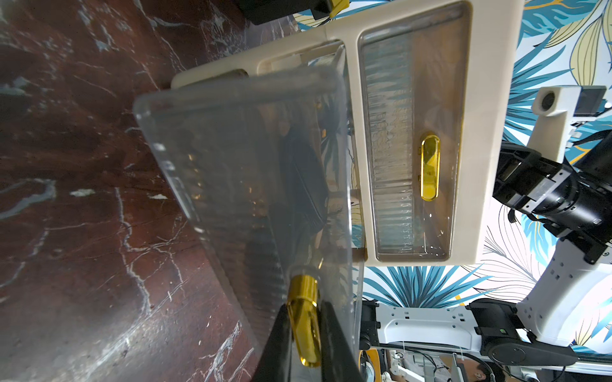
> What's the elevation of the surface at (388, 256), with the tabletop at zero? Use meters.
about 0.180 m
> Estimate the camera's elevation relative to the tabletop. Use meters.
about 0.174 m
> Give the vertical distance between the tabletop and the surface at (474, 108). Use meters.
about 0.242 m
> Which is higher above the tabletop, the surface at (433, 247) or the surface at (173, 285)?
the surface at (433, 247)
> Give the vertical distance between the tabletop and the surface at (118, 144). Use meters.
about 0.000 m
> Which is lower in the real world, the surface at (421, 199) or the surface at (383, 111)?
the surface at (383, 111)
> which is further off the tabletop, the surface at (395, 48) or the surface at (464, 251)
the surface at (464, 251)
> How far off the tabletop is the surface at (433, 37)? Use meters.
about 0.218 m
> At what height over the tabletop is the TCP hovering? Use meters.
about 0.140 m
